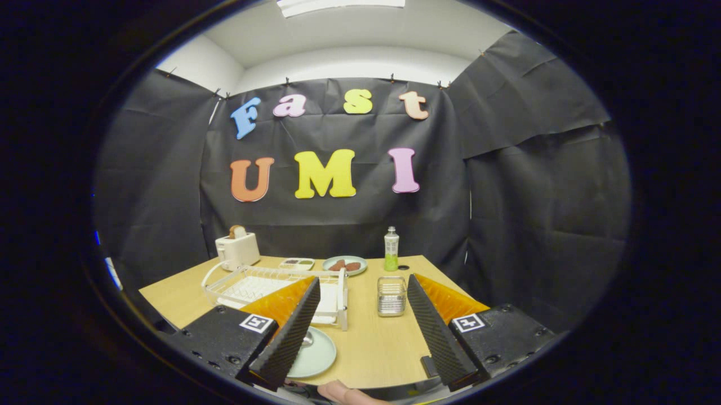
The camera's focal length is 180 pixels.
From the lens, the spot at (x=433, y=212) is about 1.010 m away.
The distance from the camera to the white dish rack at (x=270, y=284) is 0.515 m.
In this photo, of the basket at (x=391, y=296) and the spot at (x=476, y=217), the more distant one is the spot at (x=476, y=217).
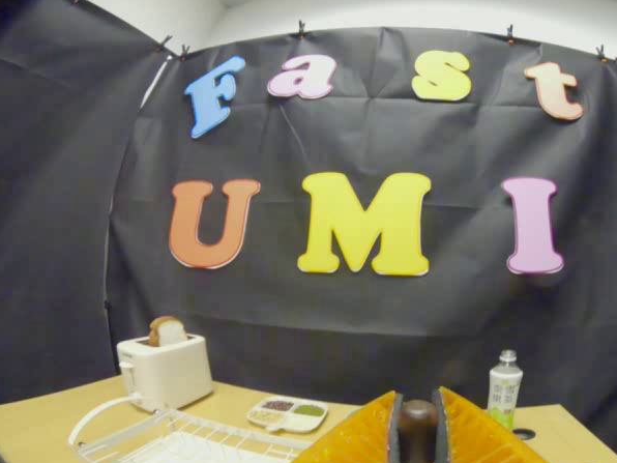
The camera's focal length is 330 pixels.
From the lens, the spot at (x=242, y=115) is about 1.041 m away.
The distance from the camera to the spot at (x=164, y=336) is 0.647 m.
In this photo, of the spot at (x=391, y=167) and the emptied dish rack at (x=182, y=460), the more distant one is the spot at (x=391, y=167).
